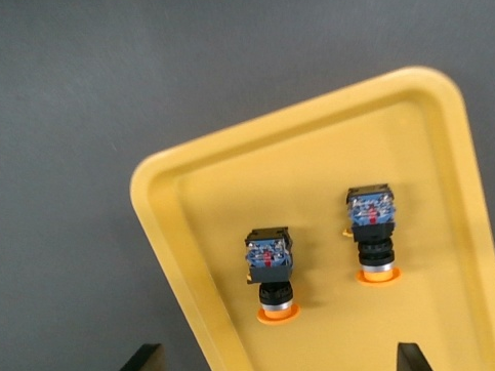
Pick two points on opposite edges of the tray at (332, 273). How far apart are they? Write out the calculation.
Real span: about 26.7 cm
Edge pixels: (183, 308), (491, 237)
Span in pixels = sqrt((491 - 183)^2 + (308 - 237)^2) = 316 px
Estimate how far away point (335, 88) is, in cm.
30.9
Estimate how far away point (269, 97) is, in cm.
31.6
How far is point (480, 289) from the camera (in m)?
0.336
